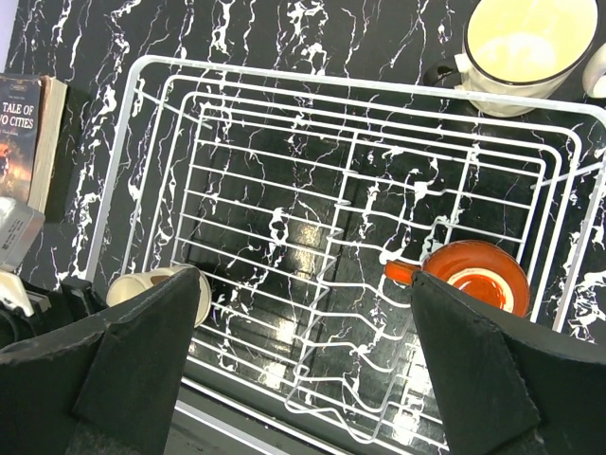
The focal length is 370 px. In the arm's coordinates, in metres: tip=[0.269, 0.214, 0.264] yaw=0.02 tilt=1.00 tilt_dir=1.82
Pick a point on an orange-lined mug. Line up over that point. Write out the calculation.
Orange-lined mug: pixel (474, 265)
Where the gripper would land: (379, 271)
Error right in the image ≈ 0.075 m
Error up in the image ≈ 0.004 m
Image right, in the arm's axes = (cos(yaw), sin(yaw)) = (cos(0.02), sin(0.02)) = (1.000, 0.020)
Image up, in the arm's axes = (-sin(yaw), cos(yaw)) = (-0.020, 1.000)
Move = error right · image right + error up · image up = 0.075 · (1.000, 0.020) + 0.004 · (-0.020, 1.000) = (0.075, 0.005) m
Target = tip + move = (0.269, 0.214) + (0.075, 0.005) = (0.344, 0.219) m
Distance to move = √(0.075² + 0.005²) = 0.075 m
Lined up before moving (within 0.02 m)? 0.075 ≥ 0.02, so no
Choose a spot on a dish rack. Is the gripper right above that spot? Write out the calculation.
Dish rack: pixel (282, 182)
Where the gripper would land: (379, 271)
Error right in the image ≈ -0.116 m
Error up in the image ≈ 0.101 m
Image right, in the arm's axes = (cos(yaw), sin(yaw)) = (cos(0.02), sin(0.02)) = (1.000, 0.020)
Image up, in the arm's axes = (-sin(yaw), cos(yaw)) = (-0.020, 1.000)
Move = error right · image right + error up · image up = -0.116 · (1.000, 0.020) + 0.101 · (-0.020, 1.000) = (-0.118, 0.099) m
Target = tip + move = (0.269, 0.214) + (-0.118, 0.099) = (0.151, 0.313) m
Distance to move = √((-0.118)² + 0.099²) = 0.154 m
Lined up (within 0.02 m)? 0.154 ≥ 0.02, so no
